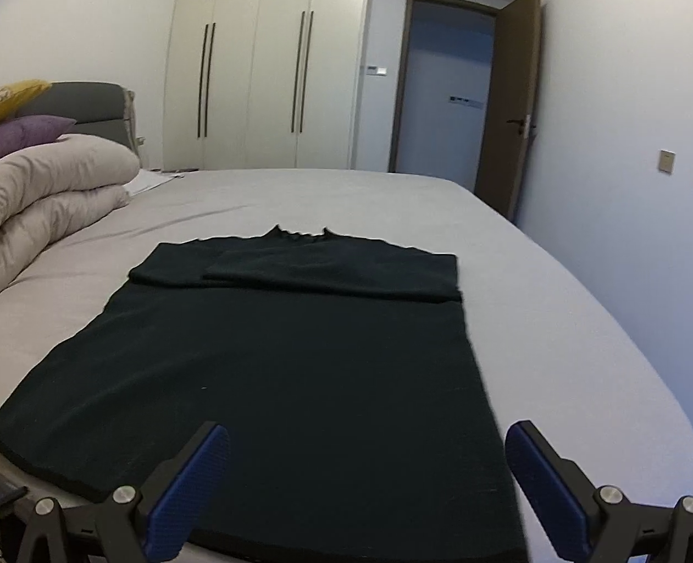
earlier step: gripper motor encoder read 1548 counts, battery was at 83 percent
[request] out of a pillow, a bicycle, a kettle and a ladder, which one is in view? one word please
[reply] pillow
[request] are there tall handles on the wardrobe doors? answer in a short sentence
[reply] yes, the wardrobe doors have tall dark handles.
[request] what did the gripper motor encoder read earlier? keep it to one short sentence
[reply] the gripper motor encoder read 1548 counts.
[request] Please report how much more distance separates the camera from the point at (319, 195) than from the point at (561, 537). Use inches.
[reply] 42.6 in
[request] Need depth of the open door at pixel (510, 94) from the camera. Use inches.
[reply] 89.2 in
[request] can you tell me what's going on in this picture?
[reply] a dark long-sleeved top is laid out on a bed with its sleeves folded across, with two gripper fingers at the bottom of the view and a bedroom behind.
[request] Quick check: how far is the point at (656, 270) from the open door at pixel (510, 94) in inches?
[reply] 78.3 in
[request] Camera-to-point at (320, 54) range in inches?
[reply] 88.1 in
